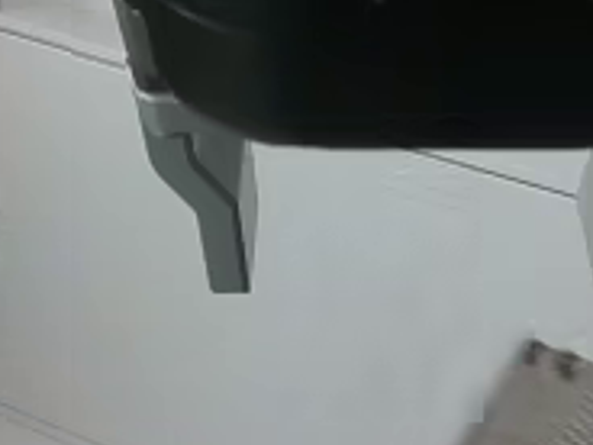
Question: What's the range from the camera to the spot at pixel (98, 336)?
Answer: It's about 1.65 metres away.

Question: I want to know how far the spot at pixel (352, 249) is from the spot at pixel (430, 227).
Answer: About 0.12 metres.

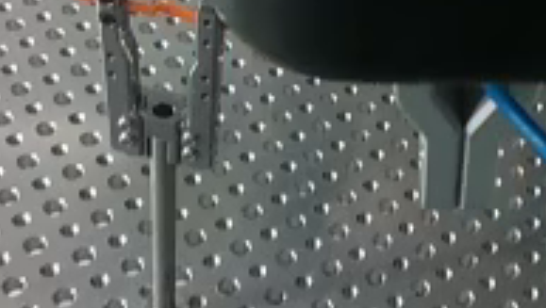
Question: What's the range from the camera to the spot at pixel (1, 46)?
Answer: It's about 0.44 metres away.

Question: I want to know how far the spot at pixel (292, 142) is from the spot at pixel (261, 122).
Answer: About 0.02 metres.

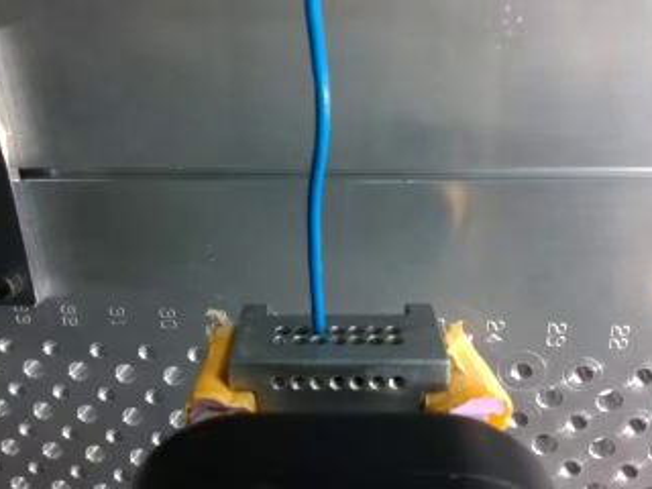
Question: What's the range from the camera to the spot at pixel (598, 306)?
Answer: It's about 0.20 metres away.

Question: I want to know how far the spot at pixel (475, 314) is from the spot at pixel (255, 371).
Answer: About 0.12 metres.

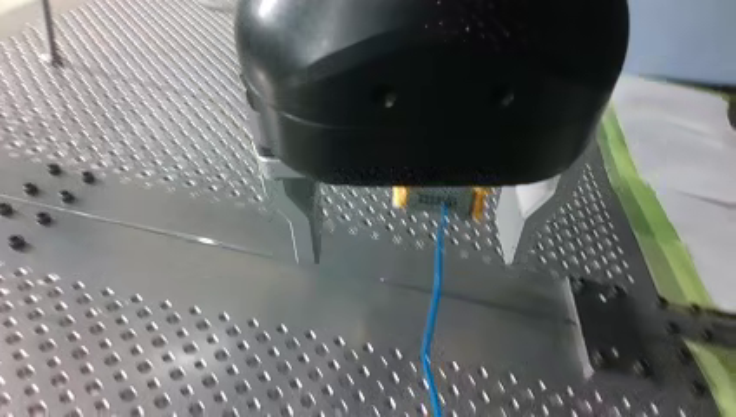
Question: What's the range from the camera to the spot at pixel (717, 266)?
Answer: It's about 0.51 metres away.

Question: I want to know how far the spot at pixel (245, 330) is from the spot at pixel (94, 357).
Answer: About 0.09 metres.

